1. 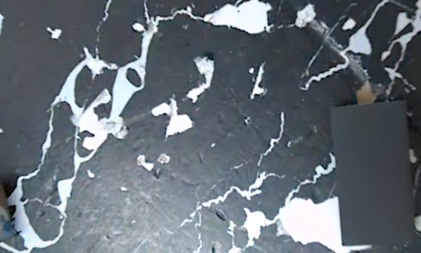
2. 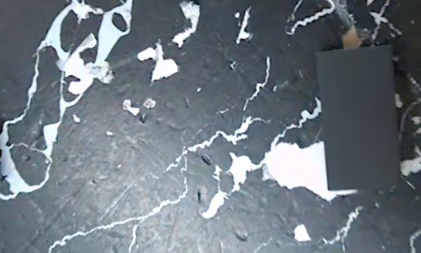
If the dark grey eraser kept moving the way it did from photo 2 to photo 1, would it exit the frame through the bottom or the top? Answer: The bottom
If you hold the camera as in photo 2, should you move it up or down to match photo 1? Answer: Up
